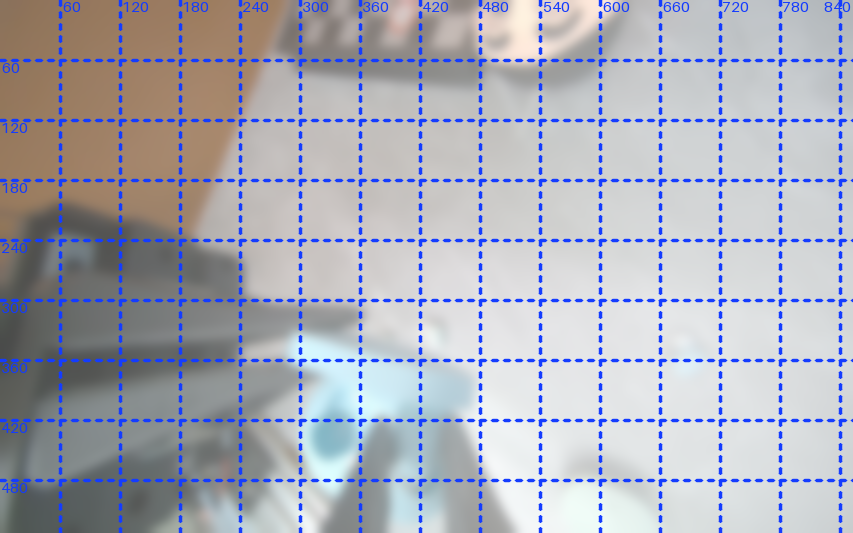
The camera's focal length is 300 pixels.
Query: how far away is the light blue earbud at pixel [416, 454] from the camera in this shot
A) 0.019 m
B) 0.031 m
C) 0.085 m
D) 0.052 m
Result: C) 0.085 m
